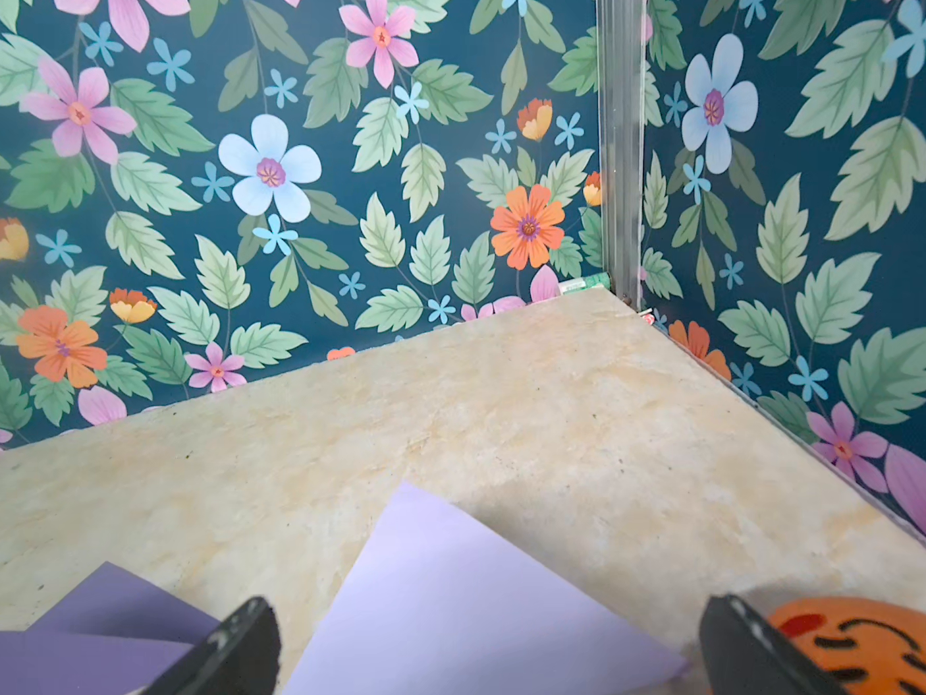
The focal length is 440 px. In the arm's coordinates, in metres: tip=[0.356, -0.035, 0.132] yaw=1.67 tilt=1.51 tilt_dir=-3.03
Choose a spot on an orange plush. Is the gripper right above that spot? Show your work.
Orange plush: pixel (923, 673)
Spot straight below the gripper: below the image
Offset right in the image ≈ 0.113 m
Offset up in the image ≈ 0.011 m
Image right, in the arm's axes = (cos(yaw), sin(yaw)) = (cos(1.67), sin(1.67)) = (-0.099, 0.995)
Image up, in the arm's axes = (-sin(yaw), cos(yaw)) = (-0.995, -0.099)
Move = offset right * image right + offset up * image up = 0.113 * (-0.099, 0.995) + 0.011 * (-0.995, -0.099) = (-0.022, 0.111) m
Goal = tip + move = (0.356, -0.035) + (-0.022, 0.111) = (0.334, 0.076) m
Length of the move = sqrt((-0.022)^2 + 0.111^2) = 0.113 m
Lined up (within 0.02 m)? 0.113 >= 0.02, so no
